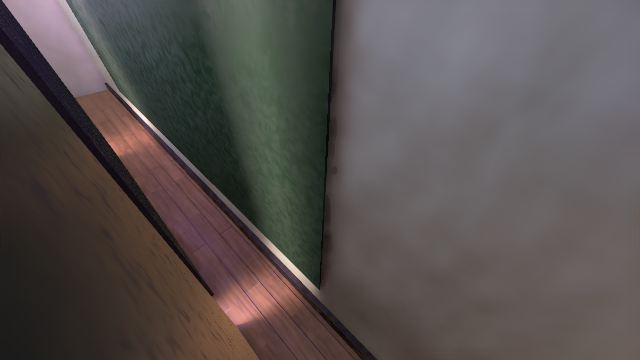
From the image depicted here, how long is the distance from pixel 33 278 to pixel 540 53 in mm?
508

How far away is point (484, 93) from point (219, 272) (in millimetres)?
2092

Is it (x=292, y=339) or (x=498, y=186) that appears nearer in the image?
(x=498, y=186)

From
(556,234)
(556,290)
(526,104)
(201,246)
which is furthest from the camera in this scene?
(201,246)

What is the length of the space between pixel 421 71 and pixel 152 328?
50.5 centimetres

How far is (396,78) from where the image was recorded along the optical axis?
18.26 inches

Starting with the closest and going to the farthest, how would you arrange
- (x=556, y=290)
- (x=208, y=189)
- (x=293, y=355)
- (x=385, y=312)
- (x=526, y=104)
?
(x=526, y=104)
(x=556, y=290)
(x=385, y=312)
(x=293, y=355)
(x=208, y=189)

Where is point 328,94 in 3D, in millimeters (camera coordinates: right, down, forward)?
(22, -217, 592)

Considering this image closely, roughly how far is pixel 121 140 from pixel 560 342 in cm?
428.9

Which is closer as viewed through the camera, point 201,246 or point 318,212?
point 318,212

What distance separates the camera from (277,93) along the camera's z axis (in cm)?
74.1

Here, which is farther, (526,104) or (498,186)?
(498,186)

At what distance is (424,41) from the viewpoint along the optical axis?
1.305ft

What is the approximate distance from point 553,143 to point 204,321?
2.153 feet

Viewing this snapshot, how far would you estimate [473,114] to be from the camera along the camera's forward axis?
40.2 cm

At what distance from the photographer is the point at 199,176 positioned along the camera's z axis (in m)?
2.501

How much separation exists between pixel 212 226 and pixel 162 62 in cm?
142.5

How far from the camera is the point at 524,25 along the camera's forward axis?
308 mm

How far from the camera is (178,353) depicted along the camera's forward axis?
19.4cm

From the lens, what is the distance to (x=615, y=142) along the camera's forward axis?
0.998 ft

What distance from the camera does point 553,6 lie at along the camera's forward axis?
28.4 centimetres

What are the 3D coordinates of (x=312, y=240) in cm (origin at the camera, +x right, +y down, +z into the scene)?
(-3.7, 29.9, 115.4)

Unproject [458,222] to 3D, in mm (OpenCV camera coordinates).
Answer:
(315, 97, 532)
